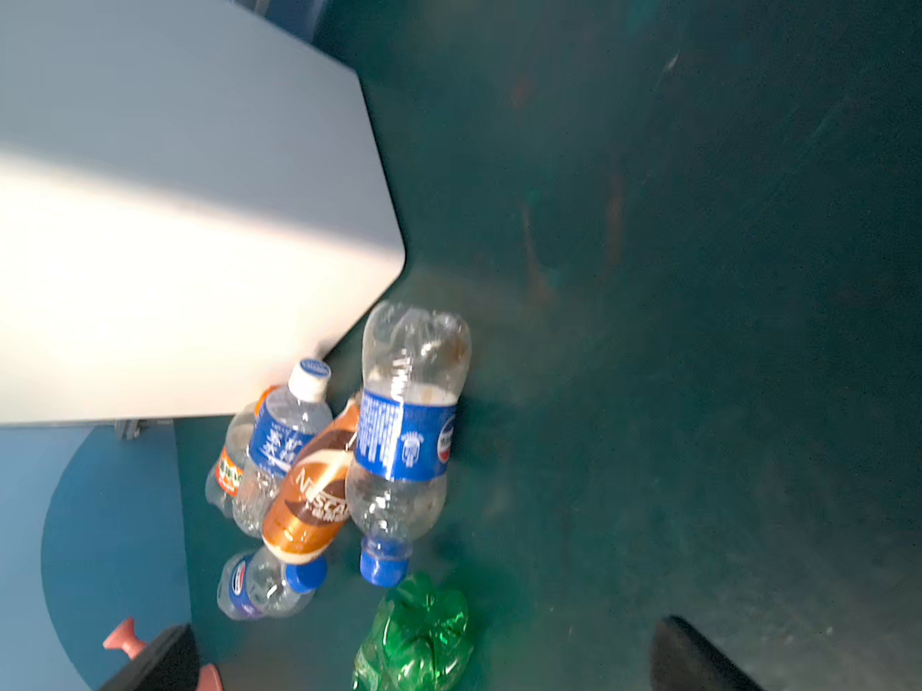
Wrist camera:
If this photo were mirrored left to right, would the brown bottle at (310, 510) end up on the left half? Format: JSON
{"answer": "no"}

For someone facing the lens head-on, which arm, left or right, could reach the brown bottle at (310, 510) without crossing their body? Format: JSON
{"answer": "right"}

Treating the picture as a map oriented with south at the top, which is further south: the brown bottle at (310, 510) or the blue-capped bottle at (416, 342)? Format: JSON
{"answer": "the blue-capped bottle"}

